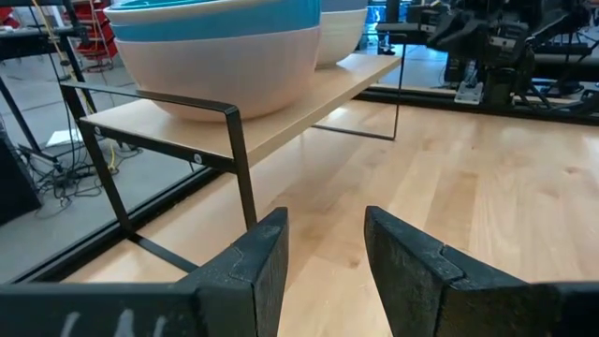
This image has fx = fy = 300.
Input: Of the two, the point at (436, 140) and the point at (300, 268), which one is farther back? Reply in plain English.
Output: The point at (436, 140) is deeper.
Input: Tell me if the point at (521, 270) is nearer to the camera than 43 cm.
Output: yep
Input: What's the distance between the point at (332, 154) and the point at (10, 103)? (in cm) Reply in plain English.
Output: I'd say 276.6 cm.
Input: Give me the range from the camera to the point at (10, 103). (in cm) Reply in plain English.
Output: That's 217.7 cm.
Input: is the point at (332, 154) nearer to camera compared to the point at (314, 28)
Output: nope
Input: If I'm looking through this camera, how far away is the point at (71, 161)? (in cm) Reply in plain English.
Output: 230.5 cm or so.
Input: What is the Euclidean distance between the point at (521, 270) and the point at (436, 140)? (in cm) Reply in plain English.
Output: They're about 30.4 cm apart.
